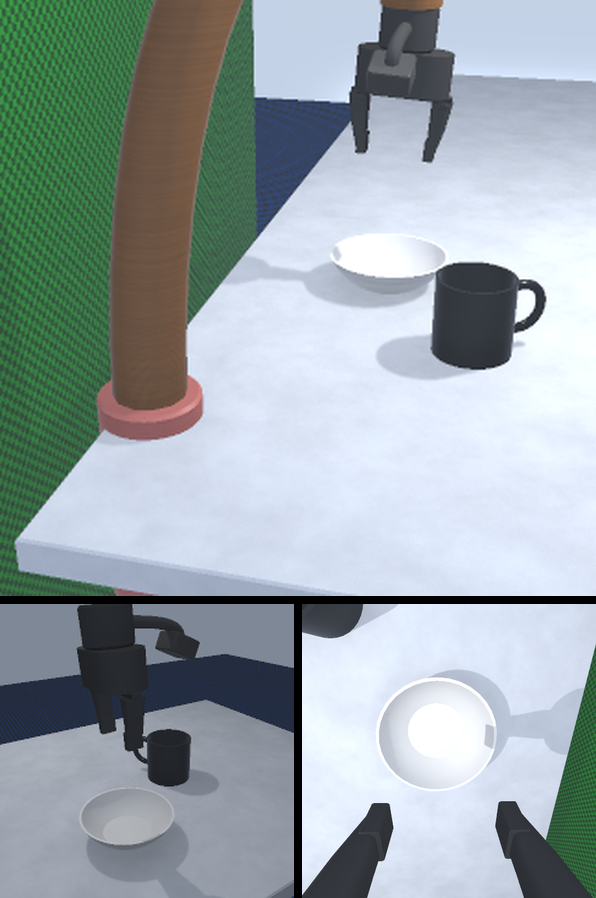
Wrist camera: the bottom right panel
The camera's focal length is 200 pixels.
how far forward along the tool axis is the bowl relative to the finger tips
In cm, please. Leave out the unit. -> 14.3
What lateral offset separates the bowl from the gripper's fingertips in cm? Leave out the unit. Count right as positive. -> -0.9
